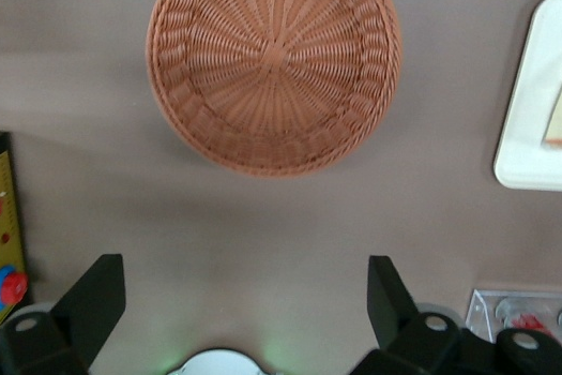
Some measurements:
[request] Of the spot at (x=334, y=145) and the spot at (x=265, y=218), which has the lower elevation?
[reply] The spot at (x=265, y=218)
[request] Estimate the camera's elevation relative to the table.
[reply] Around 53.5 cm
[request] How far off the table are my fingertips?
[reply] Around 39.7 cm
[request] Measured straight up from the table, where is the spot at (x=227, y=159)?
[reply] Around 5.4 cm
